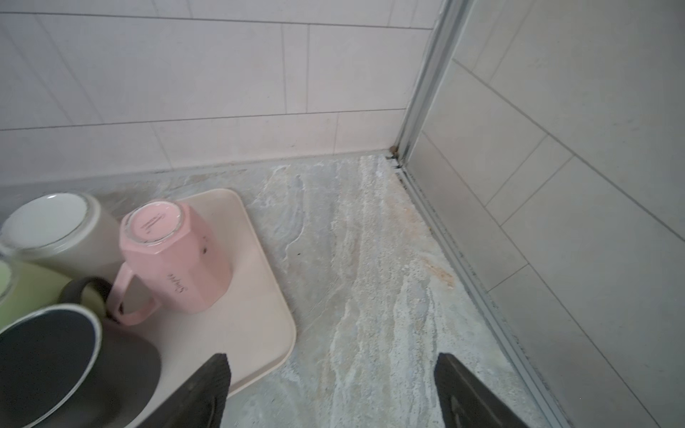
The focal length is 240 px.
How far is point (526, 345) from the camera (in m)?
0.338
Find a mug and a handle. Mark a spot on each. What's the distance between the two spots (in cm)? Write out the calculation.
Mug: pixel (172, 251), depth ≈ 22.0 cm
Handle: pixel (132, 318), depth ≈ 25.7 cm
Offset across the image ≈ 9.8 cm
Depth offset = 25.7 - 22.0 = 3.7 cm
Straight-line distance = √(offset across the image² + depth offset²) = √(9.8² + 3.7²) = 10.5 cm
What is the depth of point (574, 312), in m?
0.275
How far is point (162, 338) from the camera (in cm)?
27.3
